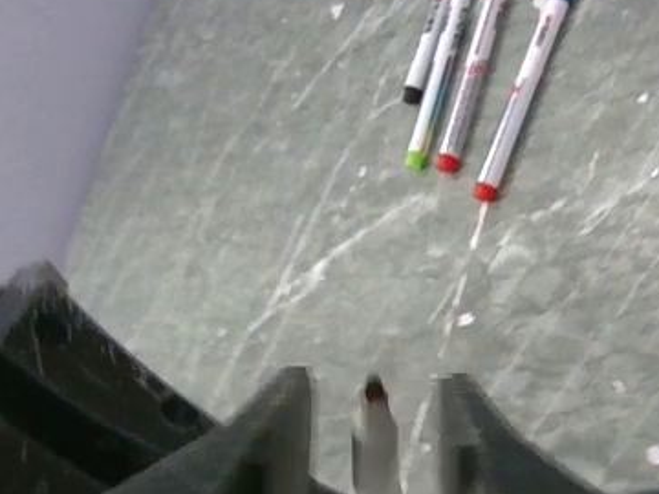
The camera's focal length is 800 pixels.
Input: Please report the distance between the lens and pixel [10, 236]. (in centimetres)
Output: 75.5cm.
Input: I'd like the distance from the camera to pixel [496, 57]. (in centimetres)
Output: 39.4cm.
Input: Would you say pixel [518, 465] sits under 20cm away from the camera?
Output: Yes.
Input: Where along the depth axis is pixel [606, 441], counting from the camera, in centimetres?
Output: 28.3cm.
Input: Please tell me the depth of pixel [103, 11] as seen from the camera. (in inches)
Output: 31.1in.
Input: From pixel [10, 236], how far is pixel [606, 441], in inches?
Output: 24.3in.
